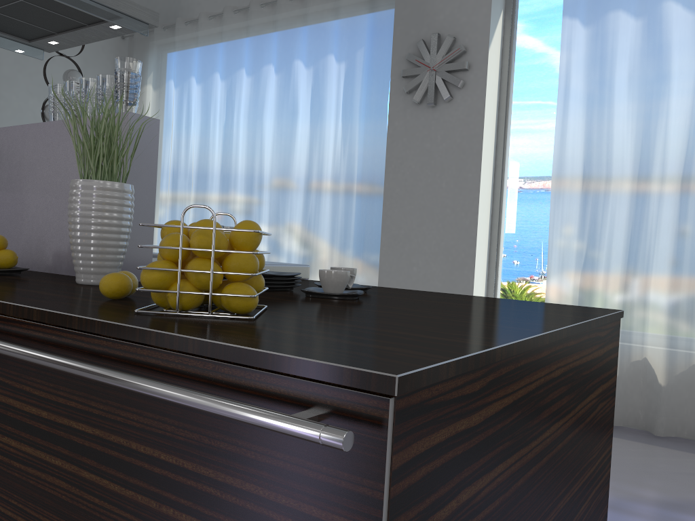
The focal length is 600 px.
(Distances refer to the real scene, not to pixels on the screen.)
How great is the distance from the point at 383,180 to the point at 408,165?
0.93 feet

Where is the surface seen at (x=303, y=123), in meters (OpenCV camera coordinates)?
(-0.37, -1.13, 4.99)

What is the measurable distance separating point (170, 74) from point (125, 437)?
5.75 meters

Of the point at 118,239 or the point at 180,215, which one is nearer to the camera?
the point at 118,239

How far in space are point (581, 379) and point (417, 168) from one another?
3.17 meters

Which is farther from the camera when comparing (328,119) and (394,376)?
(328,119)

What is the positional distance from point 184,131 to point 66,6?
117 inches

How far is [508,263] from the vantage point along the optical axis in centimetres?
421

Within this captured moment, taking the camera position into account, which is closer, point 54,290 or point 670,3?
point 54,290

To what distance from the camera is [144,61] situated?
6.16 meters

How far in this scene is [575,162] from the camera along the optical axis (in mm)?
3778

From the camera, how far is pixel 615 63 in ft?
12.1

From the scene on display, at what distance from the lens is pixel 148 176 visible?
163 centimetres

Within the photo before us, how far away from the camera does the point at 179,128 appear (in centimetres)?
581

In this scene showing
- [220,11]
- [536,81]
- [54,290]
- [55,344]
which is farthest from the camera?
[220,11]

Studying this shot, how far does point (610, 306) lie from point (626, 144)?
0.98 m

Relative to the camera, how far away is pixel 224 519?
2.31ft

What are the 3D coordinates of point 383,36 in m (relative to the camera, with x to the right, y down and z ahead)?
(0.27, -1.69, 4.55)

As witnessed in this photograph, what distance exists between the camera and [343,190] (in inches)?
187

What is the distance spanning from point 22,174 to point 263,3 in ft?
13.0

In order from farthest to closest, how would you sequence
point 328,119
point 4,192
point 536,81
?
1. point 328,119
2. point 536,81
3. point 4,192

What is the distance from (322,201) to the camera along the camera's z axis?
193 inches

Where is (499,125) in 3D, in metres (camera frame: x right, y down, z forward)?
(1.07, -0.95, 4.24)
